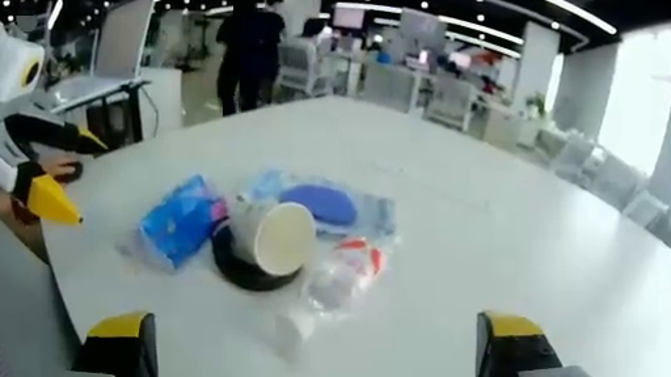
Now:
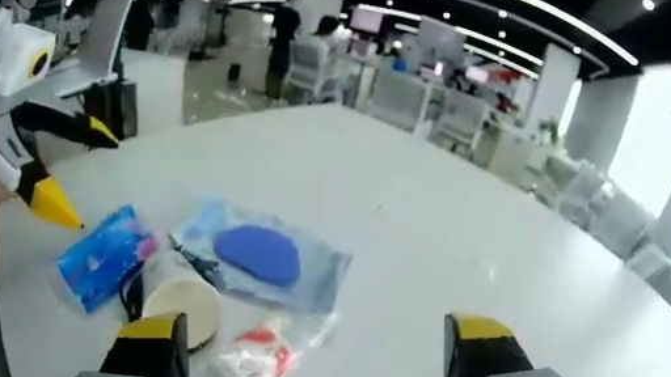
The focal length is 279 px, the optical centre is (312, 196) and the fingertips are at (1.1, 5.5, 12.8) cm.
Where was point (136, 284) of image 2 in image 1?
[219, 238]
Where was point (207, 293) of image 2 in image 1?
[307, 219]
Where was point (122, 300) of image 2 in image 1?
[211, 249]
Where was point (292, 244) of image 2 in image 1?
[344, 195]
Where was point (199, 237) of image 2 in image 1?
[265, 197]
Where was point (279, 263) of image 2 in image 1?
[339, 209]
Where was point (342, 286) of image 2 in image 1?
[392, 223]
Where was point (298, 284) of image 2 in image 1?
[358, 222]
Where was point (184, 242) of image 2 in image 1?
[253, 202]
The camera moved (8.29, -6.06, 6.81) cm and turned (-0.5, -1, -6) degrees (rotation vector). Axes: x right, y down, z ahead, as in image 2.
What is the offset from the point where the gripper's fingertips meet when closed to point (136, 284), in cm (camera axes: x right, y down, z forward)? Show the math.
Same point in image 1: (219, 238)
Lens distortion: too large to triangulate
Depth by eye ≈ 24.9 cm
Right of the camera ≈ -19.1 cm
Down from the camera ≈ 9.6 cm
Offset = (right, down, depth) - fingertips = (-19.1, 9.6, 24.9) - (1.1, 5.5, 12.8) = (-20.2, 4.1, 12.1) cm
If I closed now, would that point be between the fingertips? no
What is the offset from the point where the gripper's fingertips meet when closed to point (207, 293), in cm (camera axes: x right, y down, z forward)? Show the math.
Same point in image 1: (307, 219)
Lens distortion: too large to triangulate
Depth by eye ≈ 20.5 cm
Right of the camera ≈ -8.5 cm
Down from the camera ≈ 7.9 cm
Offset = (right, down, depth) - fingertips = (-8.5, 7.9, 20.5) - (1.1, 5.5, 12.8) = (-9.6, 2.4, 7.7) cm
If I closed now, would that point be between the fingertips? no
